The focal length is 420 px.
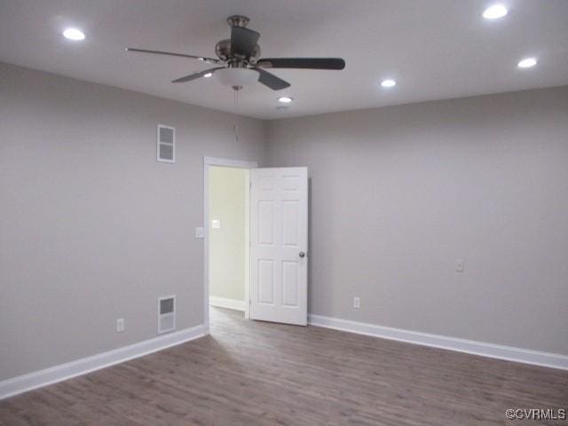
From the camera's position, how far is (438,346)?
457 cm

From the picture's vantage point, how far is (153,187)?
14.4 ft

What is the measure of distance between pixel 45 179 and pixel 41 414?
73.1 inches

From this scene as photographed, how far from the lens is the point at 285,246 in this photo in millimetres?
5406

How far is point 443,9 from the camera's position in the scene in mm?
2395

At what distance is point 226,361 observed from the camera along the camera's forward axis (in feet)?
13.5

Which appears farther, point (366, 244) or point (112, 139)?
point (366, 244)

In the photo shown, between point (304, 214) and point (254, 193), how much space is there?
78 centimetres

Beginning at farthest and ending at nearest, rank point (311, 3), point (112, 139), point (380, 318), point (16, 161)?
point (380, 318), point (112, 139), point (16, 161), point (311, 3)

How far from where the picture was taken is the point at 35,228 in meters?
3.48

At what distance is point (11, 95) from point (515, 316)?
5017 mm

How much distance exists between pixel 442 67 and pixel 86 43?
2748 millimetres

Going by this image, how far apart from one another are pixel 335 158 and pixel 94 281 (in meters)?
3.11

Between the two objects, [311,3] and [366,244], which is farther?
[366,244]

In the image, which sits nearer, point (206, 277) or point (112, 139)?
point (112, 139)

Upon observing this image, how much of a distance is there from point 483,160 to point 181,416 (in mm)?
3725

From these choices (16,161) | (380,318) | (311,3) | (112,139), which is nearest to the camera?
(311,3)

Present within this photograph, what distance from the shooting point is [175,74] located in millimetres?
3602

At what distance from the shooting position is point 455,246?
14.7 ft

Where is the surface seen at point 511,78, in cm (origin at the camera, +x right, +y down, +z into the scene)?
(205, -121, 374)

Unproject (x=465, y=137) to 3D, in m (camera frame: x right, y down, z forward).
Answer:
(1.94, -0.81, 4.43)

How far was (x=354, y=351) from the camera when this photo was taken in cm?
443

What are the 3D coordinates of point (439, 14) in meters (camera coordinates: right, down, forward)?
(0.93, -1.18, 2.47)
